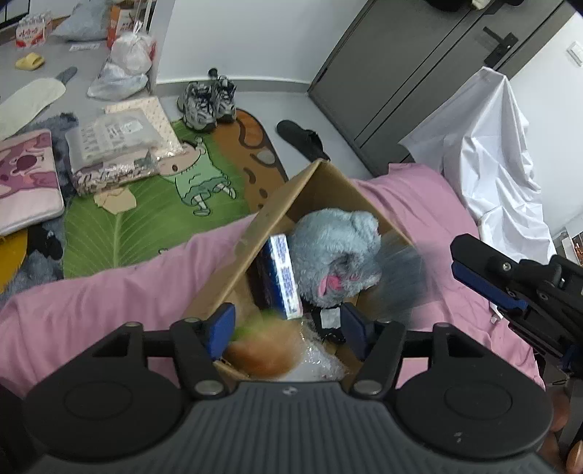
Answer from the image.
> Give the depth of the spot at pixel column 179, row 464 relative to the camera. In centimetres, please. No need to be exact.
3 cm
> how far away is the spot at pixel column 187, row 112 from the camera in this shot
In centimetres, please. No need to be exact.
86 cm
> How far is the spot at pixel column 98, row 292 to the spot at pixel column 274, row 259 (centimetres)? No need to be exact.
16 cm
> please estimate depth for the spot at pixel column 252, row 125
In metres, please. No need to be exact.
1.04 m
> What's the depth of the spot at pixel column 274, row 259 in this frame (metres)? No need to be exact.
0.21 m
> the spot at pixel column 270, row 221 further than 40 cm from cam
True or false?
False
